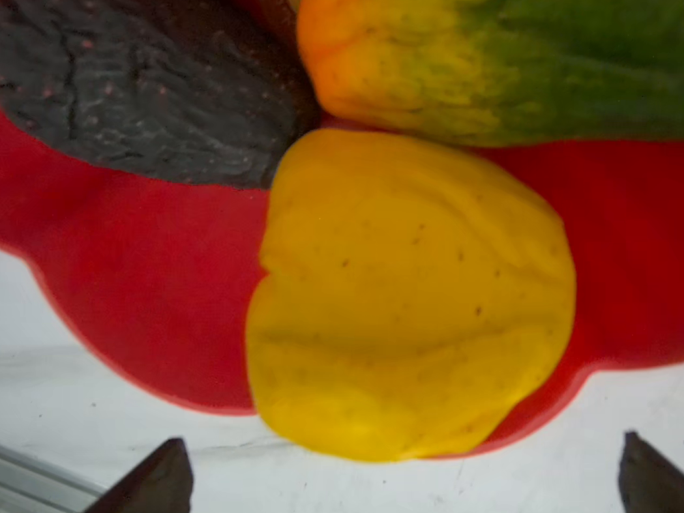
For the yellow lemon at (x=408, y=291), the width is 6.0 cm.
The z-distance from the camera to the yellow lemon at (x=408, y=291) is 7.7 cm.
